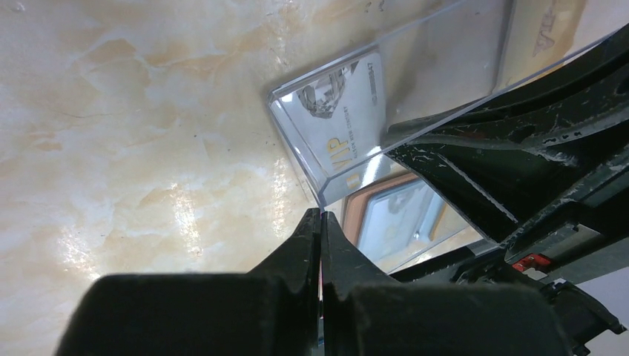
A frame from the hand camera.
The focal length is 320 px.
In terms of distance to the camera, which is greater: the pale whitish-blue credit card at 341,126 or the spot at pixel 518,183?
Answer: The pale whitish-blue credit card at 341,126.
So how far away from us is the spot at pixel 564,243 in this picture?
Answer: Approximately 12.3 cm.
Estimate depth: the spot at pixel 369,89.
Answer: Approximately 16.2 cm.
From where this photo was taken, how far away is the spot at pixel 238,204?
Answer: Approximately 18.1 cm.
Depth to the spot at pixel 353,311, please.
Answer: Approximately 3.4 cm.
